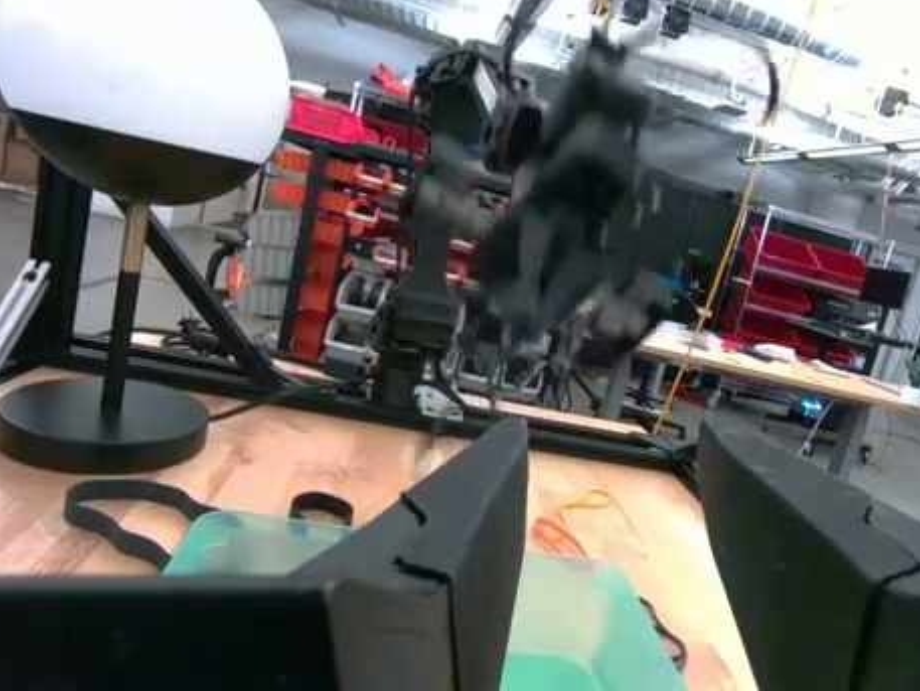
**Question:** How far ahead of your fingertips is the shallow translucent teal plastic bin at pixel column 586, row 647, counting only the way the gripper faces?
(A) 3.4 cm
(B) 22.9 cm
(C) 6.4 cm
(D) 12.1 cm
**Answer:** B

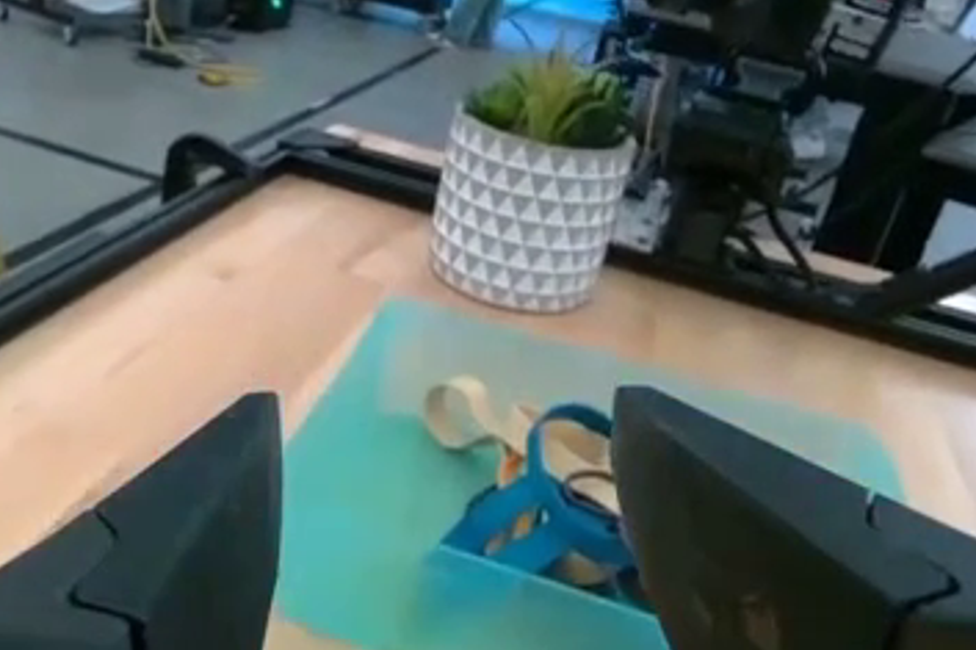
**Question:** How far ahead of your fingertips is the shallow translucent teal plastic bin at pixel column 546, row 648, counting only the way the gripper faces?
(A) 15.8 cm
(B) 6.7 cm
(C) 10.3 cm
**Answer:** A

